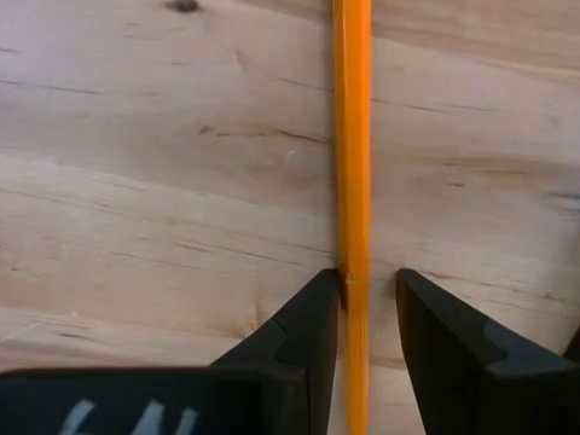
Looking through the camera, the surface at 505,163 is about 9.8cm away.
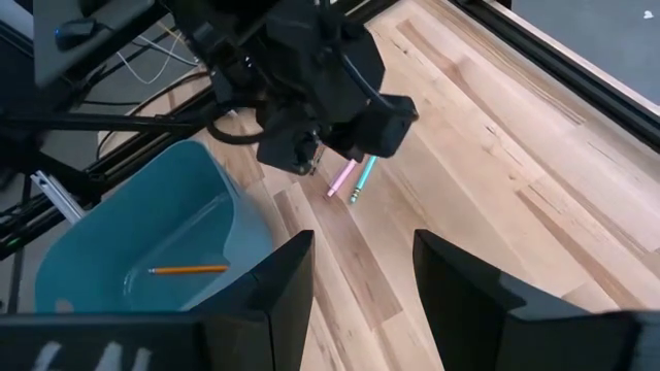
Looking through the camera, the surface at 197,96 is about 65.9cm away.
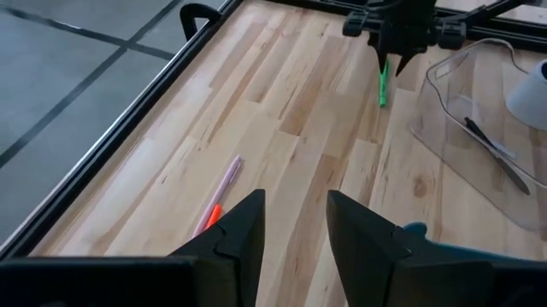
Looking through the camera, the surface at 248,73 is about 55.4cm away.
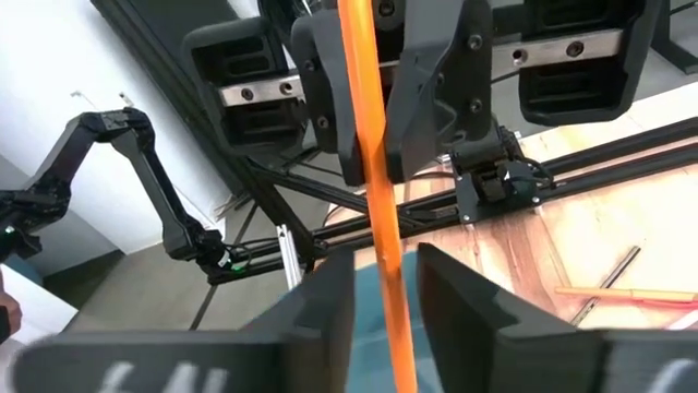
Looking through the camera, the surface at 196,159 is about 303.9cm away.
